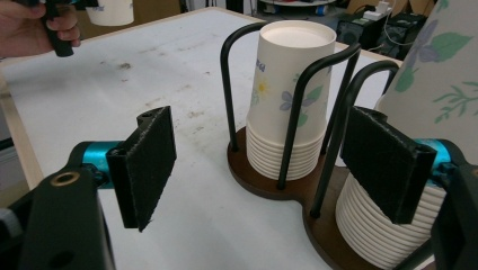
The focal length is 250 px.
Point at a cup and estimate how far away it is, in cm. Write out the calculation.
Location: (112, 14)
Opposite edges: (87, 12), (132, 12)
Apparent size = 132 - 87 = 45 px
Real size ≈ 5.3 cm
Distance = focal length * real size / apparent size = 250 * 5.3 / 45 = 29.4 cm
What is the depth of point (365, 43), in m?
1.54
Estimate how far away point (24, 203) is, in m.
0.07
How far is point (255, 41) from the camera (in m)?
0.51
